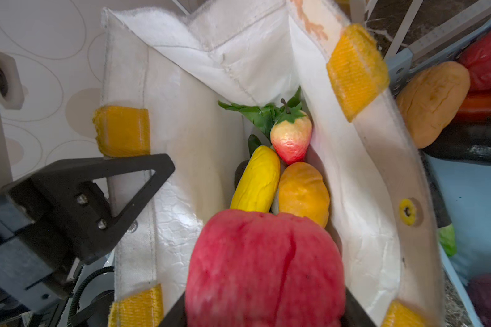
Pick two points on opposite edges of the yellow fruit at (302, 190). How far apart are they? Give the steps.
Actual size ≈ 6.1 cm
Edge pixels: (279, 182), (329, 200)
Size in the image = √((329 - 279)² + (200 - 182)²) = 53 px
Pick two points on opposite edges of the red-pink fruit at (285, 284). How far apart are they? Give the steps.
Actual size ≈ 5.3 cm
Edge pixels: (187, 284), (344, 284)
Size in the image = 344 - 187 = 157 px
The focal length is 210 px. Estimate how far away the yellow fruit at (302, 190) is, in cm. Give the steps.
Depth = focal length × actual size / size in the image = 210 × 6.1 / 53 = 24.2 cm
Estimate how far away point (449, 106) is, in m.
0.197
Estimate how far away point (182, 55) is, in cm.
17.4
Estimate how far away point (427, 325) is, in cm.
10.6
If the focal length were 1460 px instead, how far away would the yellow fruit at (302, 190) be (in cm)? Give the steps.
Depth = focal length × actual size / size in the image = 1460 × 6.1 / 53 = 168.0 cm
